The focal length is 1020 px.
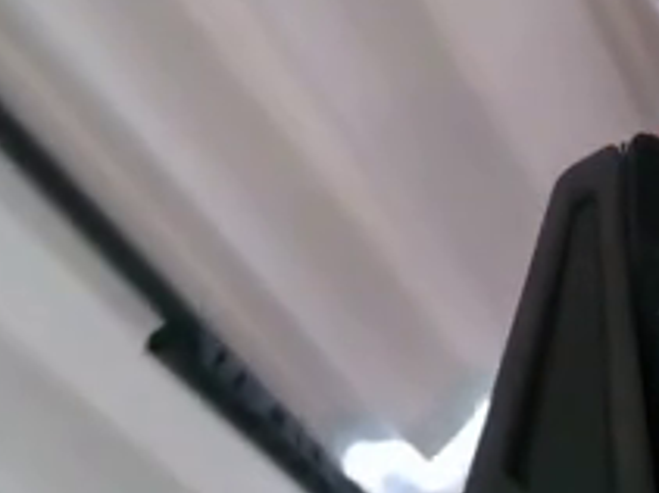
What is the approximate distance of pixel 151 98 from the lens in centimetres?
111.4

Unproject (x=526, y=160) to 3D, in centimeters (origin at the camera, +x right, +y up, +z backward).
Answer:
(24.5, 10.5, -123.3)

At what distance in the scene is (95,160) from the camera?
1148 mm

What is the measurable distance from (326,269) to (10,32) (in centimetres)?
44.5

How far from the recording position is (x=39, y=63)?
3.534 feet

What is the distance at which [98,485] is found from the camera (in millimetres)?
1375

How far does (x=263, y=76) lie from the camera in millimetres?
1122

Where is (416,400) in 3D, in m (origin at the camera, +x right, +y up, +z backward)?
(0.127, -0.218, -1.432)

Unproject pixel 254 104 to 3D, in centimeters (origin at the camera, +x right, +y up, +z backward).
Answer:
(-7.6, 15.5, -114.1)

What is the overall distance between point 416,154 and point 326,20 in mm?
202

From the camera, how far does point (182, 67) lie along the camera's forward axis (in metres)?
1.101

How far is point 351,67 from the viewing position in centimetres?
112.7

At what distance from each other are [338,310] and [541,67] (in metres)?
0.403

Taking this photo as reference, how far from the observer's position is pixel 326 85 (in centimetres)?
113.7

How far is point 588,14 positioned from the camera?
1.130 m
